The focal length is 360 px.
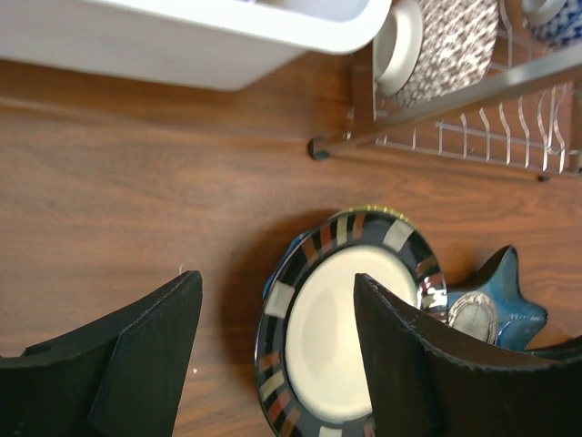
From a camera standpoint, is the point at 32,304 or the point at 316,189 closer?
the point at 32,304

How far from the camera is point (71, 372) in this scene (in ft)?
0.20

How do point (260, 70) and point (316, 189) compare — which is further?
point (316, 189)

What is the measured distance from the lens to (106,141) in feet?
0.90

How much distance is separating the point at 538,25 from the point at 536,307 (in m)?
0.35

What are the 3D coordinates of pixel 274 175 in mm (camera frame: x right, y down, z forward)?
(-22, -44, 338)

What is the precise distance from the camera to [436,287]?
367mm

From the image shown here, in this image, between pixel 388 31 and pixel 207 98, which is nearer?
pixel 388 31

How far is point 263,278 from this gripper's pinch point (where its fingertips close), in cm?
19.1

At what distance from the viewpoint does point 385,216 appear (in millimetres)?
326

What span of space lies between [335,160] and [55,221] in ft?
0.83

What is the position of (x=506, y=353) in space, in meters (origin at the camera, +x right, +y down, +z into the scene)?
(0.042, 0.027, 0.071)

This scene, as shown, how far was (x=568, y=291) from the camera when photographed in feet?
1.87

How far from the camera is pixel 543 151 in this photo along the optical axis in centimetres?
48.5

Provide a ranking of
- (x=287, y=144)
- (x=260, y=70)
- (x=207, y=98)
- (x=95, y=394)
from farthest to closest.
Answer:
(x=287, y=144), (x=207, y=98), (x=260, y=70), (x=95, y=394)

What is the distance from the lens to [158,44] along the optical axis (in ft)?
0.61

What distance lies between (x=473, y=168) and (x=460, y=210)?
6.0 centimetres

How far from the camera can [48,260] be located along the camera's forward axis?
0.26 m

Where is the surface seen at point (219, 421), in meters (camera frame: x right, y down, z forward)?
(-0.071, 0.182, 0.321)

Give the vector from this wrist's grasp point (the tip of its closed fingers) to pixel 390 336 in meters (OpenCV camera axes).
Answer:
(0.033, 0.006, -0.053)

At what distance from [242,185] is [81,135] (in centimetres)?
13.2

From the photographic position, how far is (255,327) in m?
0.33

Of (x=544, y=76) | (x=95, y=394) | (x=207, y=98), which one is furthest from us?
(x=207, y=98)

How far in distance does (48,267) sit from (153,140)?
4.87 inches

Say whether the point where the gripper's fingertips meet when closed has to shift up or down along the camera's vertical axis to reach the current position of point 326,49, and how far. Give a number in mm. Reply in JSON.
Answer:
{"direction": "up", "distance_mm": 106}

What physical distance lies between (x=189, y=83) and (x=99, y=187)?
107 millimetres

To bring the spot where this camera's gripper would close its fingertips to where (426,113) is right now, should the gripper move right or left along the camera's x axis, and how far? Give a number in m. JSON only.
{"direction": "right", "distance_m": 0.091}
